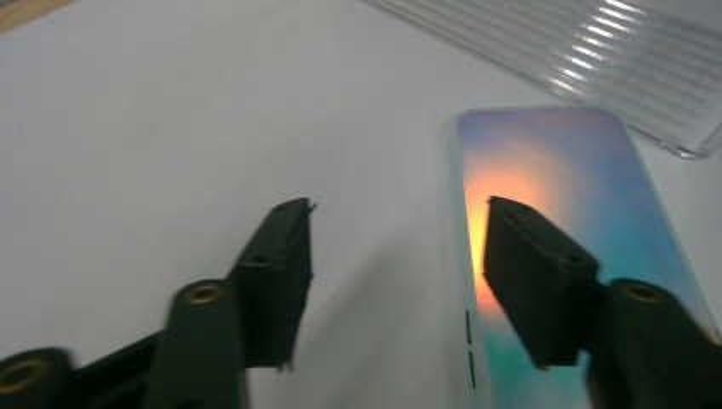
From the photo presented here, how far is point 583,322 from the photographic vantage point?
70 mm

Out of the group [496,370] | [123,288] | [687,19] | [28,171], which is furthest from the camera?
[687,19]

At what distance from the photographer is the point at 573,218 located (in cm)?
14.8

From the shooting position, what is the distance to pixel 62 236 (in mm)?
161

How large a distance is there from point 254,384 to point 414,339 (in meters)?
0.056

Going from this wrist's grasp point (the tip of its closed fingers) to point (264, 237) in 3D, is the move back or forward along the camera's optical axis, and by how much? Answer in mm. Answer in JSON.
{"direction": "back", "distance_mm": 32}

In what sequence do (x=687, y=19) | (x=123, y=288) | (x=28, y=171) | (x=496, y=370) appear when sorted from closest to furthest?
(x=496, y=370) < (x=123, y=288) < (x=28, y=171) < (x=687, y=19)

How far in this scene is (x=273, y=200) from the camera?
0.163 m

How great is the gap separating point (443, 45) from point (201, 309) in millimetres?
201

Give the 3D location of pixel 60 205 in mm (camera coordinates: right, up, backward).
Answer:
(-140, -1, -171)

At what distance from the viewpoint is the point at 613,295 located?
0.064m

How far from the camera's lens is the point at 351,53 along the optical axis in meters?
0.215

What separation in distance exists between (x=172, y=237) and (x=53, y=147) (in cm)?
9.8

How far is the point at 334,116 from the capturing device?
0.188 metres

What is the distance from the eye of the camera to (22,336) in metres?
0.139

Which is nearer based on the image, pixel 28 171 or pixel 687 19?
pixel 28 171

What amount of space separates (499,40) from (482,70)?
0.028 m

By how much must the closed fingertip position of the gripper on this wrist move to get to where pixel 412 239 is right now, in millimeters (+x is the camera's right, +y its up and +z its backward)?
(11, -8, -36)

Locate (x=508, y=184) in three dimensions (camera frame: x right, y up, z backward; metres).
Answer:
(0.064, 0.008, -0.159)

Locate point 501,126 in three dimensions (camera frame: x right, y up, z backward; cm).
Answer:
(6.8, 3.7, -17.6)

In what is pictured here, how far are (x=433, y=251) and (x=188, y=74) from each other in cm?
17.6

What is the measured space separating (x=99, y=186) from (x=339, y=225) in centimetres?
11.9

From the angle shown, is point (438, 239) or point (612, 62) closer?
point (438, 239)

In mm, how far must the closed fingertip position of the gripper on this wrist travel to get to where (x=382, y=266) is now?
36

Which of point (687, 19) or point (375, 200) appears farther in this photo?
point (687, 19)

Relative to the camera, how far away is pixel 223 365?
0.052 metres

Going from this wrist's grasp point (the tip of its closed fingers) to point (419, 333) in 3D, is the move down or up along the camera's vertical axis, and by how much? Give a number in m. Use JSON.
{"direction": "down", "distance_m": 0.039}
